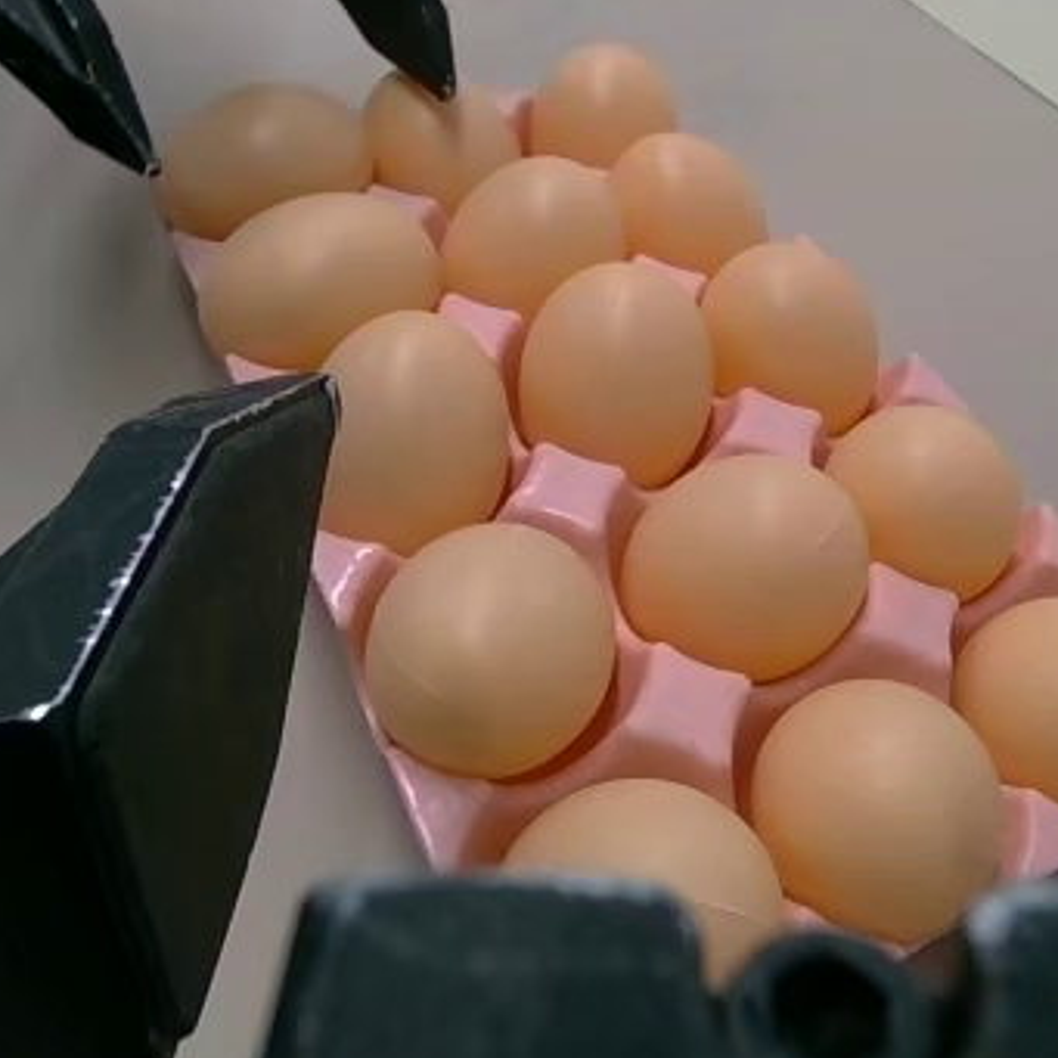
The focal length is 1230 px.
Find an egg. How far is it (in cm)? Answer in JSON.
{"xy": [876, 798], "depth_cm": 18.3}
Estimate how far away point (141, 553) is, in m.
0.065
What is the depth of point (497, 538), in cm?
20.1
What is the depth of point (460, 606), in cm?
18.9
